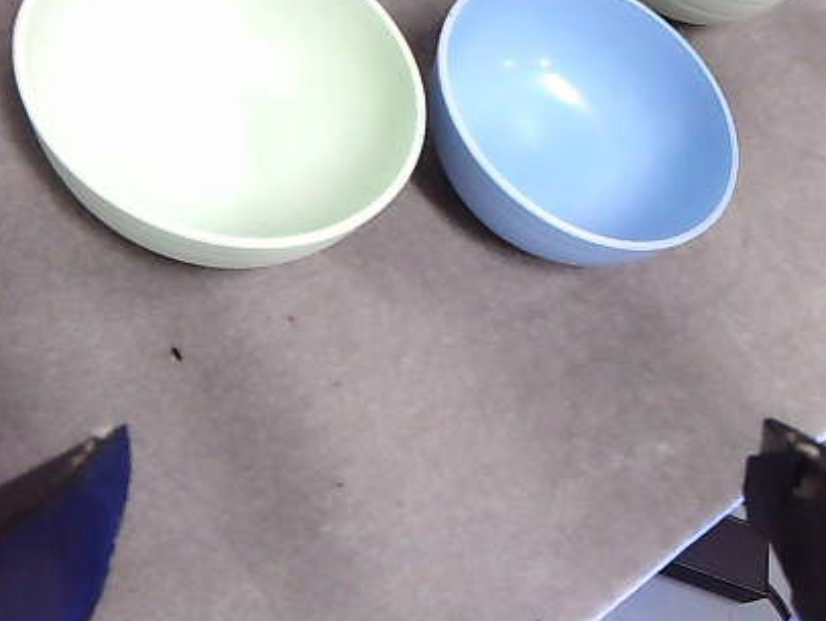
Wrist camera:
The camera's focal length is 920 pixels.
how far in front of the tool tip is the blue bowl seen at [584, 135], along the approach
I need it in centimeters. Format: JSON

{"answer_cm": 30.9}

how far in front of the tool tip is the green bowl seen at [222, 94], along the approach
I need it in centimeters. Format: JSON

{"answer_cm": 25.3}

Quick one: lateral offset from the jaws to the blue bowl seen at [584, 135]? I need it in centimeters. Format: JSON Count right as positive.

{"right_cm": 6.5}

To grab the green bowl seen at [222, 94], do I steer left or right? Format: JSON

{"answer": "left"}

